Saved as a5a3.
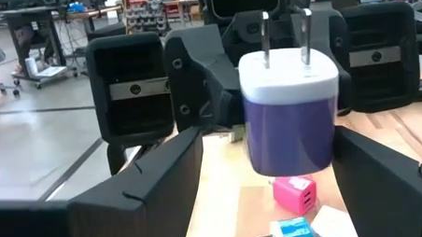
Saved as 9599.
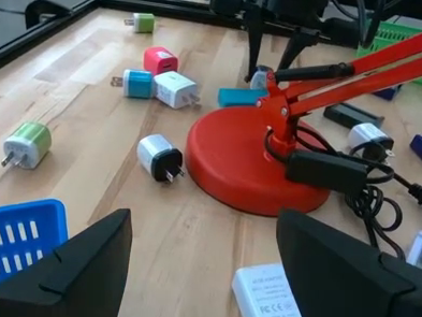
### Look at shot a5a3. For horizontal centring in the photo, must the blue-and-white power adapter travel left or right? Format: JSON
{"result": "left"}

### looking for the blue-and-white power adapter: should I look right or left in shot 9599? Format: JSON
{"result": "left"}

